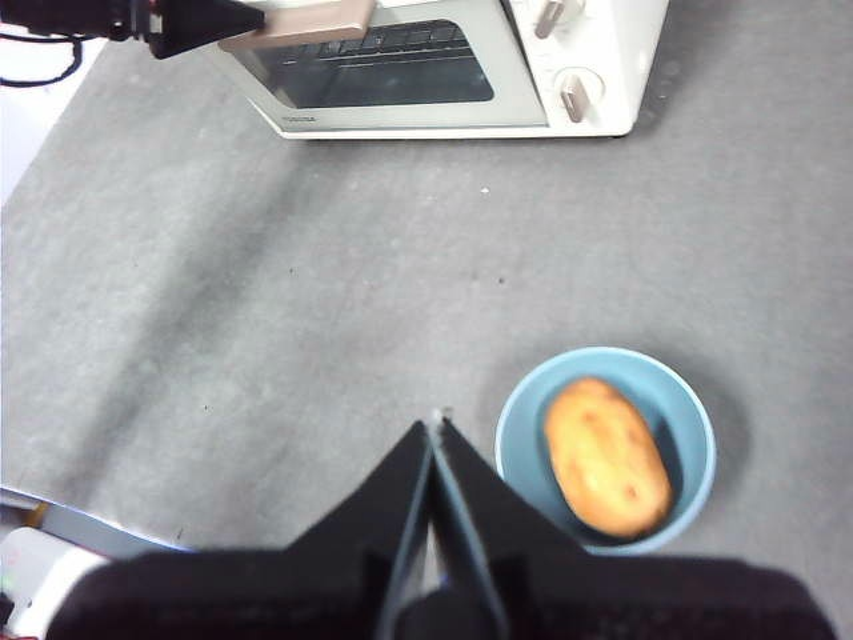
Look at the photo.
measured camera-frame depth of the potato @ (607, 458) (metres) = 0.34
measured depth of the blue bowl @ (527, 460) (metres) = 0.38
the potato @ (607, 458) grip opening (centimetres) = 6
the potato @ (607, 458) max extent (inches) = 4
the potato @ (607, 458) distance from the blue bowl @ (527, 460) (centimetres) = 6
